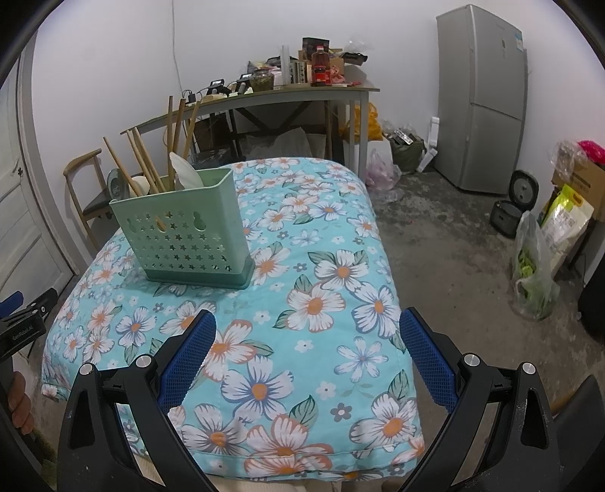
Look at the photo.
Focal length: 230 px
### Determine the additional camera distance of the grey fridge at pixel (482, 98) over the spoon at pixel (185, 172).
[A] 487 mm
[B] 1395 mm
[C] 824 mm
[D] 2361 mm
[C]

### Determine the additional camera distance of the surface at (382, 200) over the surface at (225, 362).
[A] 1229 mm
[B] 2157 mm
[A]

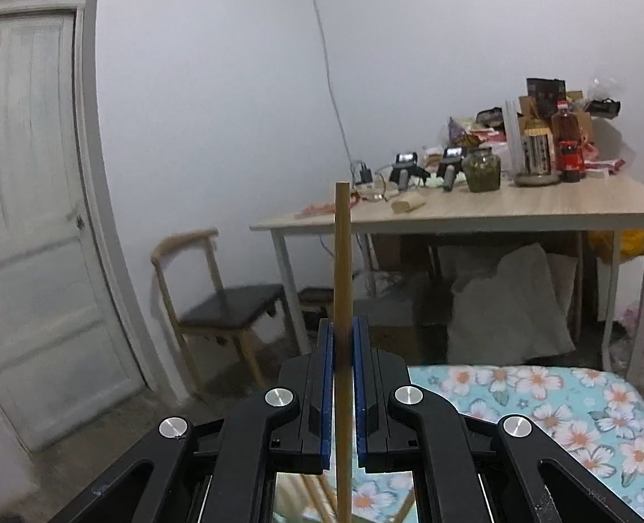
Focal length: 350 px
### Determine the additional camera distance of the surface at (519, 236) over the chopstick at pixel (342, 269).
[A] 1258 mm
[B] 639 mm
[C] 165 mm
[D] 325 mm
[A]

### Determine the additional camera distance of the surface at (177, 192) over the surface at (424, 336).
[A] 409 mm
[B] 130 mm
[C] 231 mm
[C]

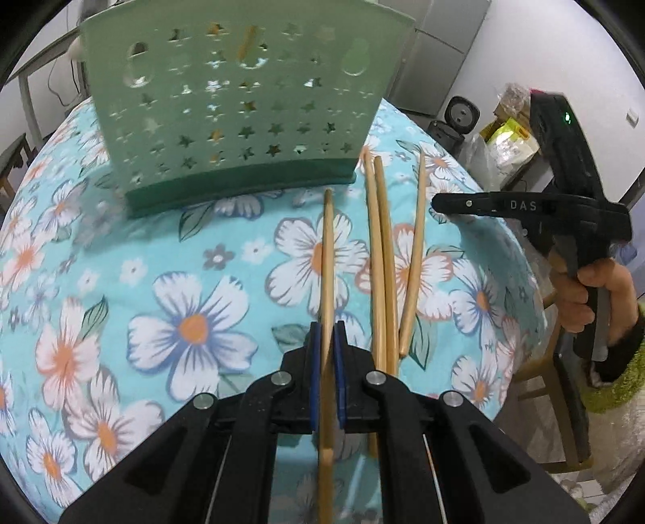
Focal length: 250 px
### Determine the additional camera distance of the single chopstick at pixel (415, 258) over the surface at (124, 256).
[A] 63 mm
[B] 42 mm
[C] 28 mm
[B]

